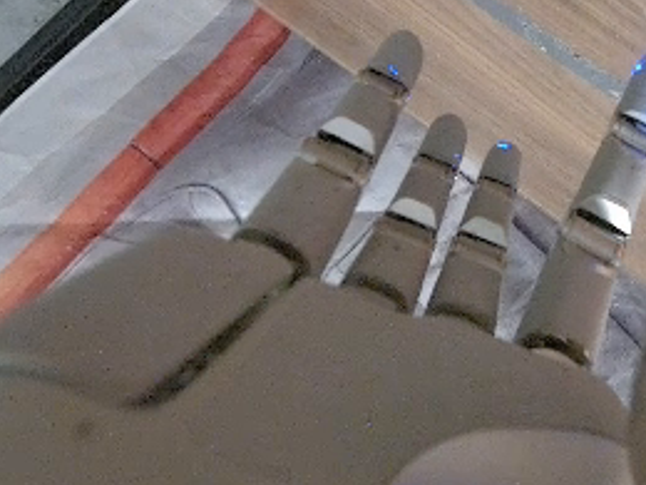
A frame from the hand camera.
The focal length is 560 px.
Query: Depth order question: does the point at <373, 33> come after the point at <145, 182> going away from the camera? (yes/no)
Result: no
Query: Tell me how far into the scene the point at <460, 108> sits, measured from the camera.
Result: 0.415 meters
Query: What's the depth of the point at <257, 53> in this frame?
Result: 0.573 meters
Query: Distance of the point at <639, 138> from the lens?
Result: 0.124 meters
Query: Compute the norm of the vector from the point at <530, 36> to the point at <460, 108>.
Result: 0.150 meters
